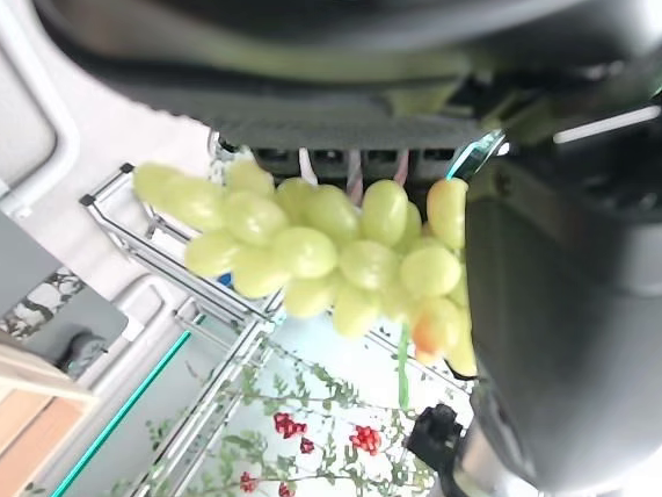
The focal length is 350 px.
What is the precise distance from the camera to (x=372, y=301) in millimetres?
128

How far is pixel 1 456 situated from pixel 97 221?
2.317ft

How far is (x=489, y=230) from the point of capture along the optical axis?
0.247ft

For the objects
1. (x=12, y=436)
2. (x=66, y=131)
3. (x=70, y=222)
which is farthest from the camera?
(x=70, y=222)

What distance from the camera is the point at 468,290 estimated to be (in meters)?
0.094

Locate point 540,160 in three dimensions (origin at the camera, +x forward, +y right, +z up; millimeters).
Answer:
(60, 36, 15)

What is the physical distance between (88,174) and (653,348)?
49.30 inches

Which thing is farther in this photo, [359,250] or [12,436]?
[12,436]

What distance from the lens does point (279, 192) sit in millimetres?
135

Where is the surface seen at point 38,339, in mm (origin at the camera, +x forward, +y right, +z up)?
(635, -508, -159)

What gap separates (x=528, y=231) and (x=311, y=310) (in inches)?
3.45

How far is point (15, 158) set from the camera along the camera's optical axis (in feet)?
2.781

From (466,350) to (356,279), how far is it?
4.6cm

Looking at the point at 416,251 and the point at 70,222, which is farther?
the point at 70,222

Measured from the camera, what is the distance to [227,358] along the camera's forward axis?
105.0cm

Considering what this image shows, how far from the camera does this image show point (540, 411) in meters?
0.083

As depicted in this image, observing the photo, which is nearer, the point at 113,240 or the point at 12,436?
the point at 12,436

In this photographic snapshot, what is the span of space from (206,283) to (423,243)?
110.9 cm

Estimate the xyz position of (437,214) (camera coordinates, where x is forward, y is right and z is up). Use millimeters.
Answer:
(125, 38, 12)

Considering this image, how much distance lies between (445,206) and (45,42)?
0.982 meters

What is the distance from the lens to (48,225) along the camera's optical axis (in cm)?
102.3

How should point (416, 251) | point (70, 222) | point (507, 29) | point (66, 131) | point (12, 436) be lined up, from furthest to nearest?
1. point (70, 222)
2. point (66, 131)
3. point (12, 436)
4. point (416, 251)
5. point (507, 29)

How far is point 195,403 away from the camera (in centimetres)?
99.5
